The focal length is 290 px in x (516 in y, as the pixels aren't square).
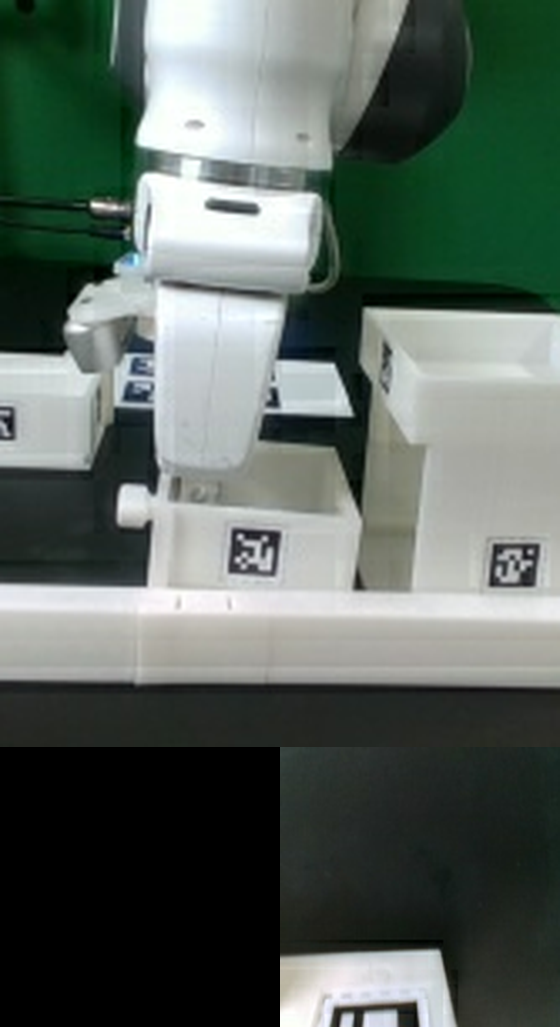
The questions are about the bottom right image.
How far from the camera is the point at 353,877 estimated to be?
0.316 feet

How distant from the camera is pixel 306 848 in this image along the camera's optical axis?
0.310 feet

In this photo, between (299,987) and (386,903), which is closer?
(299,987)

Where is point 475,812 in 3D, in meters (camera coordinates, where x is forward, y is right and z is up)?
(0.094, 0.017, 0.013)

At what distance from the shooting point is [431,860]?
9.6 centimetres

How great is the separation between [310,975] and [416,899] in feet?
0.12

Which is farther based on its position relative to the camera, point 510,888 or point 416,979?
point 510,888

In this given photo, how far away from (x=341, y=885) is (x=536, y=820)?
6.3 centimetres

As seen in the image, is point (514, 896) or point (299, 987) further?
point (514, 896)

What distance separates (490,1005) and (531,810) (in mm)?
39

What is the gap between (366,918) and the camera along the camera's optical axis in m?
0.10

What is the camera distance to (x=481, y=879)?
97mm

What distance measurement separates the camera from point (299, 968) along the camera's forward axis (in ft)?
0.26

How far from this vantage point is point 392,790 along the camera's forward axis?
0.304 ft

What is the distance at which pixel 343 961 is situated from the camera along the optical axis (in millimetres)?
81

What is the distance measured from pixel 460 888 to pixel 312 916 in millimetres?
50

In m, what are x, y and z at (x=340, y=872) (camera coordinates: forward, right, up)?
(0.096, -0.026, 0.003)

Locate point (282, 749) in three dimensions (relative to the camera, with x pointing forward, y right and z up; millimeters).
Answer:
(91, -43, 24)

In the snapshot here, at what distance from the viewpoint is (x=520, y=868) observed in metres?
0.10

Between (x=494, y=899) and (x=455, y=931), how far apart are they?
0.01 m

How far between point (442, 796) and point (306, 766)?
43 mm
